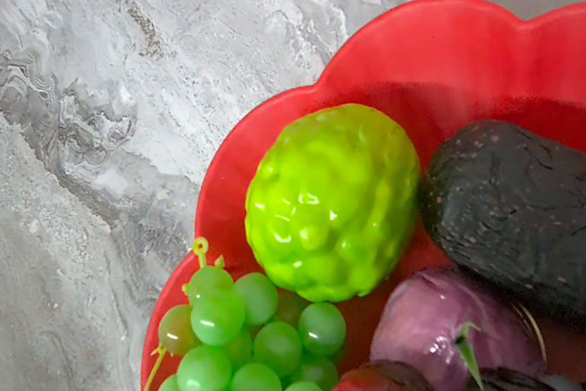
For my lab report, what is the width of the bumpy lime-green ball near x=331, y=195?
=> about 5.9 cm
